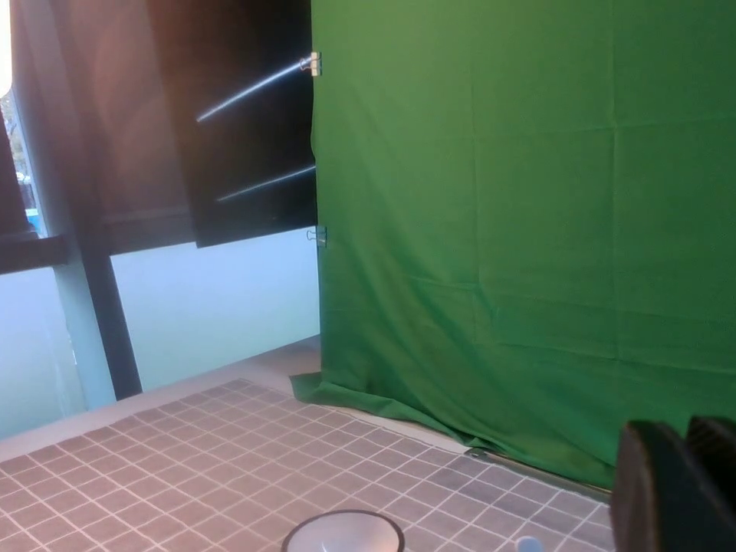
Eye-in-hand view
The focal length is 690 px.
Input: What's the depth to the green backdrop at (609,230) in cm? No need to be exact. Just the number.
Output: 74
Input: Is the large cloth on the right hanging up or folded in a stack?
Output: The cloth is hanging up.
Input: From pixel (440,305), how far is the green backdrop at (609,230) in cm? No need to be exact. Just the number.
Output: 26
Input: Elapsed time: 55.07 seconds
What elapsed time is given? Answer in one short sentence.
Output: The elapsed time is 55.07 seconds.
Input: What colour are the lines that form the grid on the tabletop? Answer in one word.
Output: White
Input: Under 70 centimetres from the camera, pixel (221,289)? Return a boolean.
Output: False
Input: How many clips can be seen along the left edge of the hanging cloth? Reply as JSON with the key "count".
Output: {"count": 2}
